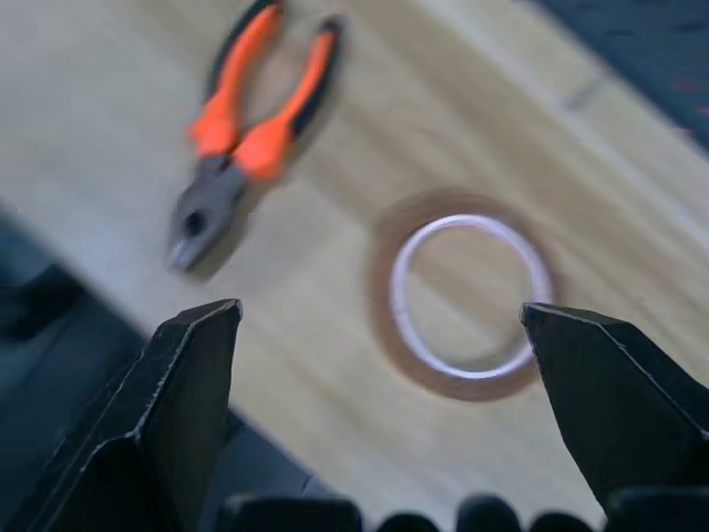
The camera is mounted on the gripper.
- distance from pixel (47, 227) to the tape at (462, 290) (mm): 187
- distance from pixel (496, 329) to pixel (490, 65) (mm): 149
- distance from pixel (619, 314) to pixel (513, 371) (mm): 69
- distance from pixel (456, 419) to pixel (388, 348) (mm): 46
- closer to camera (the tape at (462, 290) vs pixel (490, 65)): tape at (462, 290)
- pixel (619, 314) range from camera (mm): 227
